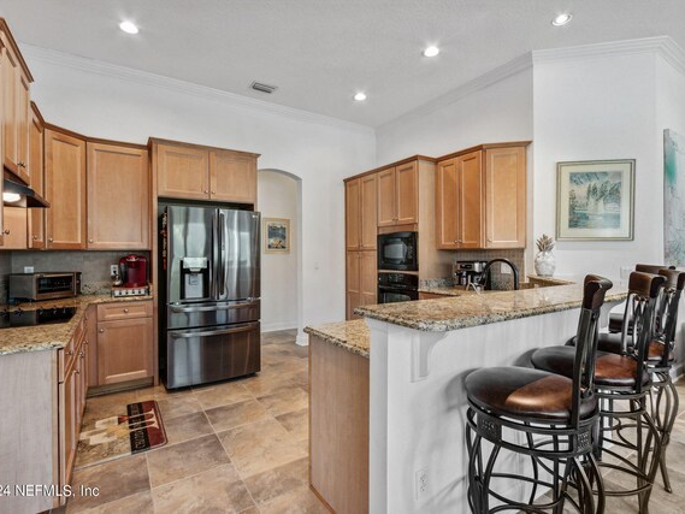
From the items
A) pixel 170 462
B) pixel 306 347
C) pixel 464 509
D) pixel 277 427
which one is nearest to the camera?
pixel 464 509

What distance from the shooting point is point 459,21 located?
10.2 feet

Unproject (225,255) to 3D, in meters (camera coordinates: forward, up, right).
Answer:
(3.72, 0.01, -1.14)

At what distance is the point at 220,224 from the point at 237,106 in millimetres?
1822

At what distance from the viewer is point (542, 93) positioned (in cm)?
367

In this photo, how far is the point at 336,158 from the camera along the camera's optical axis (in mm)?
5492

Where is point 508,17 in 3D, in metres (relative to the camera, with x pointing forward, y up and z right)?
(3.05, 1.97, 1.37)

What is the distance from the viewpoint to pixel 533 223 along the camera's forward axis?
12.2 feet

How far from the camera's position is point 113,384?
139 inches

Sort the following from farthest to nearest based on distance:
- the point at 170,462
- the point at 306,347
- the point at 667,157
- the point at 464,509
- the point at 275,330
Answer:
the point at 275,330, the point at 306,347, the point at 667,157, the point at 170,462, the point at 464,509

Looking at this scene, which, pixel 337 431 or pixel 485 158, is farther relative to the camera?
pixel 485 158

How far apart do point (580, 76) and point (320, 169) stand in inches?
126

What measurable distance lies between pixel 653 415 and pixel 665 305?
35.2 inches

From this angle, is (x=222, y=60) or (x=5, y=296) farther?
(x=222, y=60)

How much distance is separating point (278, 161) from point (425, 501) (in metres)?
4.29

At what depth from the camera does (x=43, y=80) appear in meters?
3.60

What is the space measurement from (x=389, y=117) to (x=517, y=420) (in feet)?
15.9

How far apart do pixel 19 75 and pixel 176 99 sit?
2111 millimetres

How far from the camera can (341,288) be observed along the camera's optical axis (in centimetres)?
558

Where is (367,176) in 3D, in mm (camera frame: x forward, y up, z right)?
(5067, 1089, 348)

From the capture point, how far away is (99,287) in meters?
3.87

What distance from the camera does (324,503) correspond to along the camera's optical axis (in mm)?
1900

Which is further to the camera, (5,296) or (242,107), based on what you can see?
(242,107)
